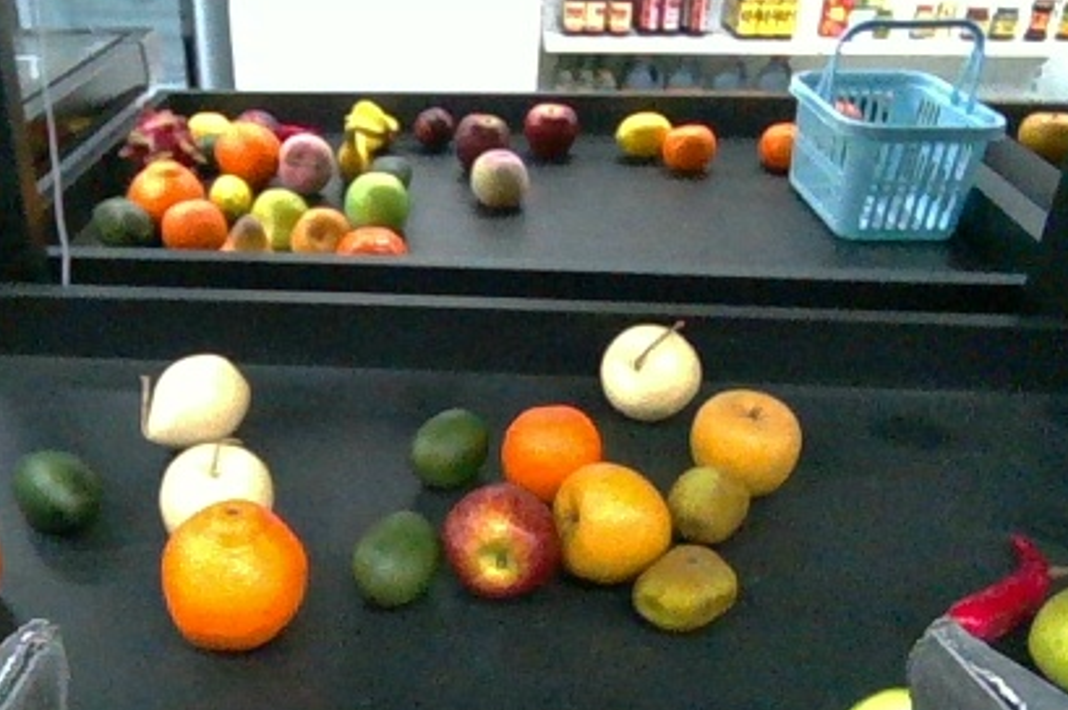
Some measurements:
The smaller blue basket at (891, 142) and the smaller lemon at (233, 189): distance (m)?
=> 0.89
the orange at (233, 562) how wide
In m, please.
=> 0.09
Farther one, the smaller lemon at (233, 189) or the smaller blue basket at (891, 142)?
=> smaller lemon
